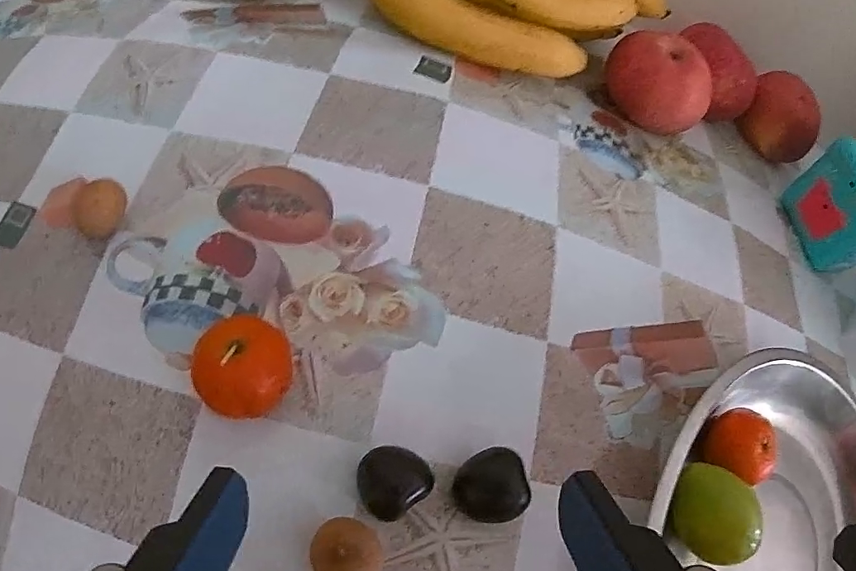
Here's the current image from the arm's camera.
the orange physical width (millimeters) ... 36
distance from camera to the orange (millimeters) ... 165
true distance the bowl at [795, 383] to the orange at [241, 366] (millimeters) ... 278
